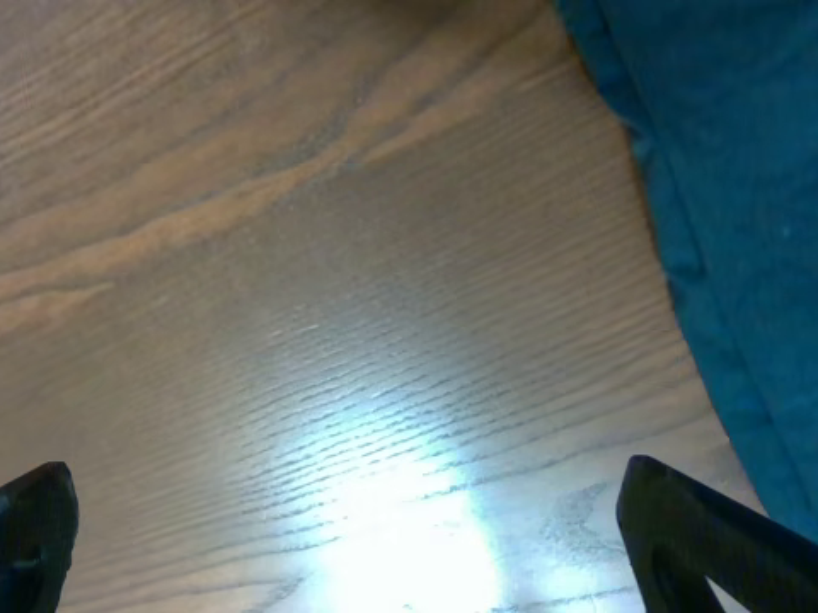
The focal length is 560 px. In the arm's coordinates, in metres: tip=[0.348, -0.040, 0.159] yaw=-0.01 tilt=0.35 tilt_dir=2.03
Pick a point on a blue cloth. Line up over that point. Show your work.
Blue cloth: at (743, 82)
Going straight down, the gripper lands at: (402, 336)
Offset right in the image ≈ 0.132 m
Offset up in the image ≈ 0.107 m
Image right, in the arm's axes = (cos(yaw), sin(yaw)) = (cos(-0.01), sin(-0.01)) = (1.000, -0.010)
Image up, in the arm's axes = (-sin(yaw), cos(yaw)) = (0.010, 1.000)
Move = offset right · image right + offset up · image up = 0.132 · (1.000, -0.010) + 0.107 · (0.010, 1.000) = (0.133, 0.106) m
Target = tip + move = (0.348, -0.040) + (0.133, 0.106) = (0.481, 0.066) m
Distance to move = √(0.133² + 0.106²) = 0.170 m
Lined up before moving (within 0.02 m)? 0.170 ≥ 0.02, so no
